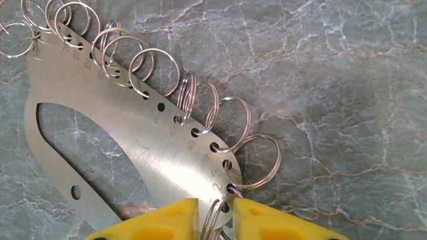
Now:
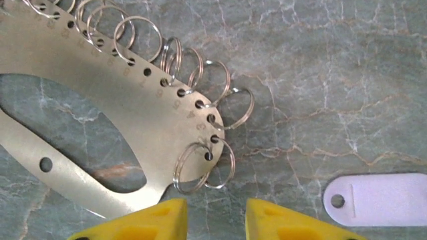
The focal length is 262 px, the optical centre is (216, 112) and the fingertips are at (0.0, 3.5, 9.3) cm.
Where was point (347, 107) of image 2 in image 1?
[417, 166]
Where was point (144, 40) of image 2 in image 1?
[166, 73]
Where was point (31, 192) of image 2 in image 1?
[69, 219]
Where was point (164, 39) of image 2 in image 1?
[184, 71]
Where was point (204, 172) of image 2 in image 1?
[222, 224]
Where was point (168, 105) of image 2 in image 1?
[182, 146]
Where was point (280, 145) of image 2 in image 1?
[319, 206]
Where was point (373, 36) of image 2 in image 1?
out of view
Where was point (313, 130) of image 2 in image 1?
[365, 192]
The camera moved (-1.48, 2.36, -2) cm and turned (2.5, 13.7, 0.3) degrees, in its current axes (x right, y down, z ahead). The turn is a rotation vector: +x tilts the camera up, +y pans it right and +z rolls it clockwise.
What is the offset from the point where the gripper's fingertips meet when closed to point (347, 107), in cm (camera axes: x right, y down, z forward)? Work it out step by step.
Same point in image 1: (417, 166)
Lens distortion: small
Corrected for the turn = (417, 166) rotated by (-2.5, -13.7, -0.3) degrees = (333, 169)
Shift in y = 169 - 107 = 62 px
Pixels from centre = 169 - 112 = 57 px
Depth = (focal length * move down - pixels from centre * move ahead) / shift = (262 * 2.36 - 57 * (-2)) / 62 = (618.32 - (-114)) / 62 = 732.32 / 62 = 11.8 cm
Right of the camera = (x - centre x) * depth / focal length = (347 - 216) * 11.8 / 262 = 5.9 cm
Down from the camera = (y - centre y) * depth / focal length = (107 - 112) * 11.8 / 262 = -0.2 cm
Offset = (right, down, depth) - fingertips = (5.9, -0.2, 11.8) - (0.0, 3.5, 9.3) = (5.9, -3.7, 2.5) cm
Between the fingers? no
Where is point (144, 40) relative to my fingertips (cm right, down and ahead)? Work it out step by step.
Same point in image 1: (166, 73)
Lens distortion: small
Corrected for the turn = (166, 73) rotated by (-2.5, -13.7, -0.3) degrees = (97, 83)
Shift in x = 97 - 144 = -47 px
Pixels from centre = 97 - 216 = -119 px
Depth = (focal length * move right - pixels from centre * move ahead) / shift = (262 * (-1.48) - (-119) * (-2)) / (-47) = (-387.76 - 238) / (-47) = -625.76 / (-47) = 13.3 cm
Right of the camera = (x - centre x) * depth / focal length = (144 - 216) * 13.3 / 262 = -3.7 cm
Down from the camera = (y - centre y) * depth / focal length = (40 - 112) * 13.3 / 262 = -3.7 cm
Offset = (right, down, depth) - fingertips = (-3.7, -3.7, 13.3) - (0.0, 3.5, 9.3) = (-3.7, -7.2, 4.0) cm
Between the fingers? no
